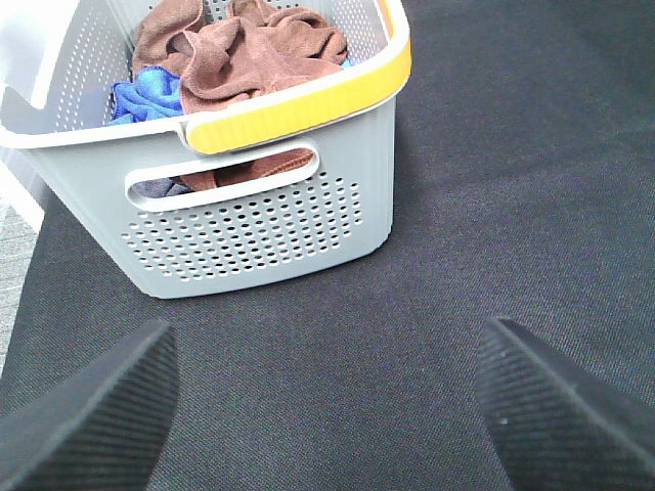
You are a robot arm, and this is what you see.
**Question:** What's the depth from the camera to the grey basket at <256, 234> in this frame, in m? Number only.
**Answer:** 0.373

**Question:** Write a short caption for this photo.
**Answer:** A plastic laundry basket of cloths stands on a dark fabric surface in front of a gripper.

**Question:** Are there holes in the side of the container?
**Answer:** Yes, many small ones.

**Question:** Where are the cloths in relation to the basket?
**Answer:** The cloths are inside the basket.

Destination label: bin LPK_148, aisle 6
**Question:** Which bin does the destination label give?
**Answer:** The label gives bin LPK_148.

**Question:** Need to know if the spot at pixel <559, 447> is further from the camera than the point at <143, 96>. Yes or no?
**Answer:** no

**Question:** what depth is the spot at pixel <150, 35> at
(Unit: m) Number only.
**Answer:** 0.548

